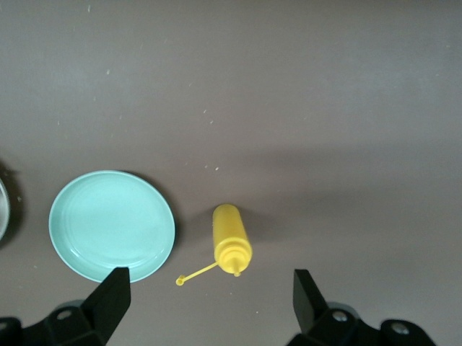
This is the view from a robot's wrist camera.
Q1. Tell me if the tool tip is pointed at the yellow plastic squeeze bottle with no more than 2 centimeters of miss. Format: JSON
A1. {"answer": false}

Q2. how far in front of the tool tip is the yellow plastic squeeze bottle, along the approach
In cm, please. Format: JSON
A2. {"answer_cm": 17.4}

